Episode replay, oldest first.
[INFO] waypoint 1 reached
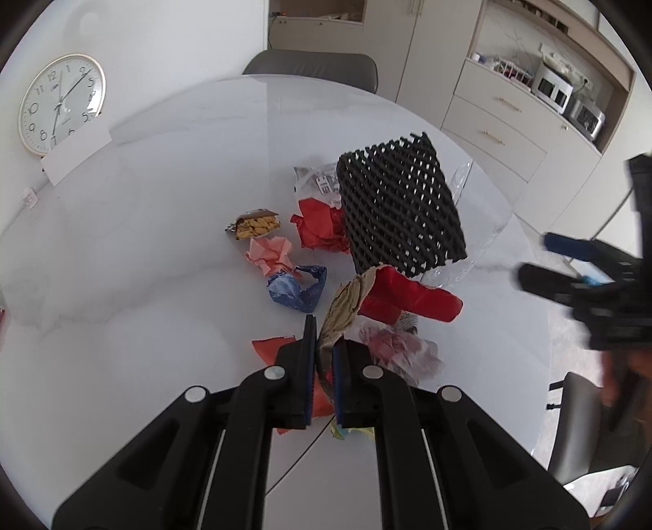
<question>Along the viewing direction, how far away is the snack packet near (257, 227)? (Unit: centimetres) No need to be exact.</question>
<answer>About 23 cm</answer>
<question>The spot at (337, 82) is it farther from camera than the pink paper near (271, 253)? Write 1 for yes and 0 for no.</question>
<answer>1</answer>
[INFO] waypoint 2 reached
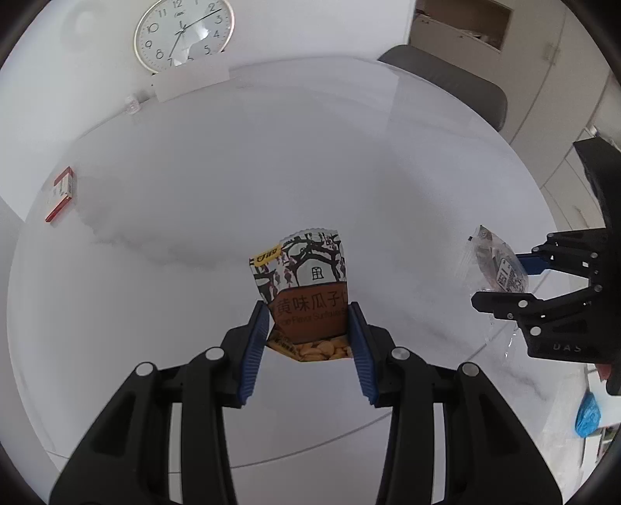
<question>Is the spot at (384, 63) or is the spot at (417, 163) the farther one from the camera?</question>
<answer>The spot at (384, 63)</answer>
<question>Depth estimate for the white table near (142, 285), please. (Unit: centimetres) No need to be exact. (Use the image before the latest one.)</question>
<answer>About 22 cm</answer>
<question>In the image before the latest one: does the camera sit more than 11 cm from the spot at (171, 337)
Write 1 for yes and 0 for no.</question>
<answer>1</answer>
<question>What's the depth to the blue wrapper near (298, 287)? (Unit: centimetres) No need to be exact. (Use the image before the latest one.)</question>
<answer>About 20 cm</answer>
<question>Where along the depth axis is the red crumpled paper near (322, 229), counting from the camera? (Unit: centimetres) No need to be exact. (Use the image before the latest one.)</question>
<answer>About 23 cm</answer>
